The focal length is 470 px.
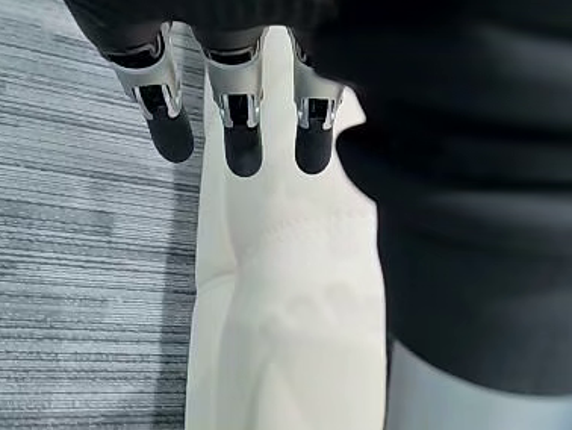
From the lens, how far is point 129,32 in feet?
0.321

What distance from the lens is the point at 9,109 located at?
644 mm

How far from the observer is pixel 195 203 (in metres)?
0.679

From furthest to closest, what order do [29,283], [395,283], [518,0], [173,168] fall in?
[173,168] > [29,283] > [395,283] > [518,0]

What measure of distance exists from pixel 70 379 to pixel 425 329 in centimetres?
58.4

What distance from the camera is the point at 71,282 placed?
584mm

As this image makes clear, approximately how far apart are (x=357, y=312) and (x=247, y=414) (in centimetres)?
8.8

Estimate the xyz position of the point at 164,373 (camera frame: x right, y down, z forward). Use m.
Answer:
(-0.155, 0.202, 0.579)

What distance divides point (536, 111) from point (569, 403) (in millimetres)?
38

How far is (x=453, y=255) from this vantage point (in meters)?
0.060

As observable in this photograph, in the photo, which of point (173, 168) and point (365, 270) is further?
point (173, 168)

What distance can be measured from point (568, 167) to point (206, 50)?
0.115 metres

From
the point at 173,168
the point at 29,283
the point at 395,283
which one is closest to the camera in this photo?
the point at 395,283

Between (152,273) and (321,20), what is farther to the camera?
(152,273)

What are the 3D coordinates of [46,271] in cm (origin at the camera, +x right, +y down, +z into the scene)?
(-30.0, 7.1, 57.9)

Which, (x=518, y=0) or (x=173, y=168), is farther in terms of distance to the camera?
(x=173, y=168)

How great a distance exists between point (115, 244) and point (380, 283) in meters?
0.435

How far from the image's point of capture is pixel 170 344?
1.951 ft

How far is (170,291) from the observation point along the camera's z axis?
2.032 feet

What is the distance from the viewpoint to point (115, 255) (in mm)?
614

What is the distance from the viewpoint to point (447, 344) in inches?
2.48

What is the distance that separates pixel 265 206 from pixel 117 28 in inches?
9.82

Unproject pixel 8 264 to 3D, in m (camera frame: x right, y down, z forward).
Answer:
(-0.342, 0.061, 0.569)
